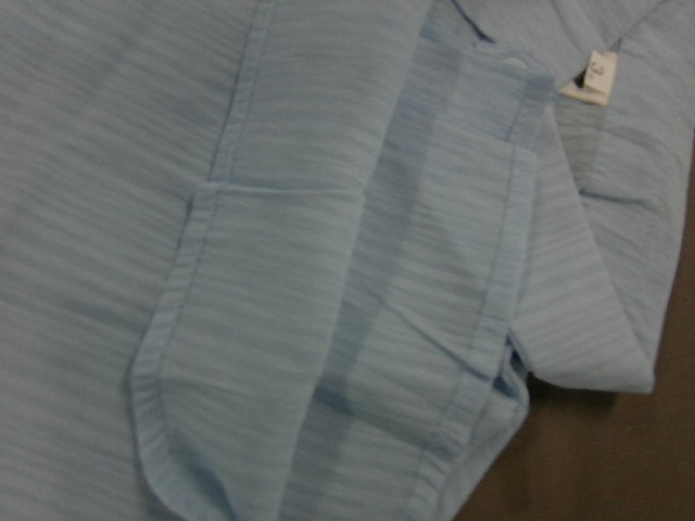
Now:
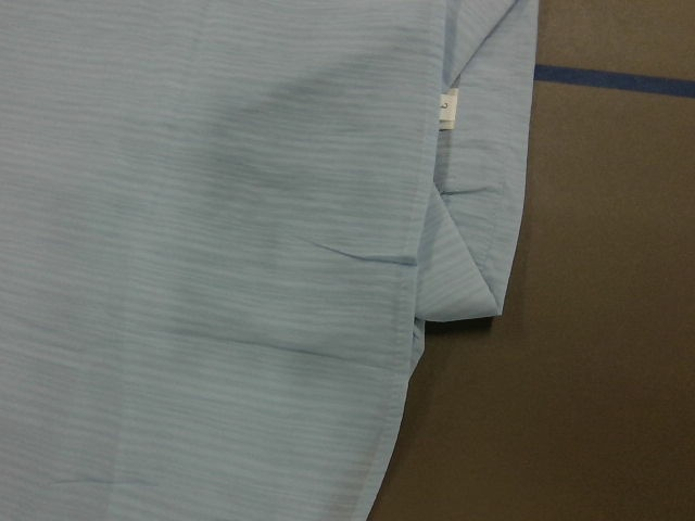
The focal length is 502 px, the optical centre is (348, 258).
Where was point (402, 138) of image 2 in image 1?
[539, 96]
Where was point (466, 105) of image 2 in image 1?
[626, 80]
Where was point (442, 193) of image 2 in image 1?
[581, 192]
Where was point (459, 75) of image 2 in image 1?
[622, 38]
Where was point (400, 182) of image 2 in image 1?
[529, 159]
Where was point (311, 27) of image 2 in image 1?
out of view
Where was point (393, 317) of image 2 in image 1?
[497, 366]
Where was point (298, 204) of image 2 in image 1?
[370, 147]
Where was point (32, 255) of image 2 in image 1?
out of view
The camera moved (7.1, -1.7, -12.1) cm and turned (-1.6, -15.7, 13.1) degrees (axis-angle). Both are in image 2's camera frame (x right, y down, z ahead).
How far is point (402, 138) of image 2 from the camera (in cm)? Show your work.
In image 1: (539, 96)
Lens distortion: small
Corrected for the turn = (539, 96) rotated by (1.6, 15.7, -13.1) degrees = (668, -8)
Parallax in x = 668 - 402 = 266 px
Pixels from centre = 668 - 348 = 320 px
Depth = (focal length * move right - pixels from centre * move ahead) / parallax = (502 * 7.1 - 320 * (-12.1)) / 266 = (3564.2 - (-3872)) / 266 = 7436.2 / 266 = 28.0 cm
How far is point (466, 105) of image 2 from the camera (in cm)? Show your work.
In image 1: (626, 80)
Lens distortion: small
Corrected for the turn = (626, 80) rotated by (1.6, 15.7, -13.1) degrees = (782, -66)
Parallax in x = 782 - 466 = 316 px
Pixels from centre = 782 - 348 = 434 px
Depth = (focal length * move right - pixels from centre * move ahead) / parallax = (502 * 7.1 - 434 * (-12.1)) / 316 = (3564.2 - (-5251.4)) / 316 = 8815.6 / 316 = 27.9 cm
